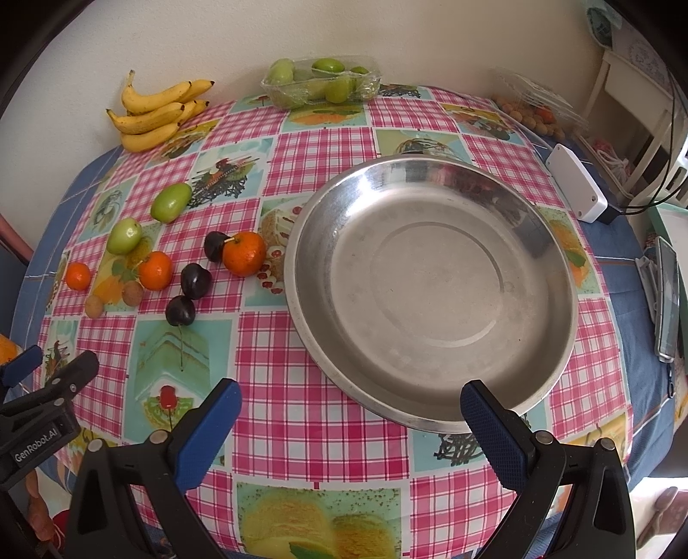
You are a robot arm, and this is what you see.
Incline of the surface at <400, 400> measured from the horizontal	64 degrees
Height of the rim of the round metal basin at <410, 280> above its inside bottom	3.1 cm
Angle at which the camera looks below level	62 degrees
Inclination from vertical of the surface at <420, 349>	89 degrees
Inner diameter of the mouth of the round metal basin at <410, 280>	22.2 cm
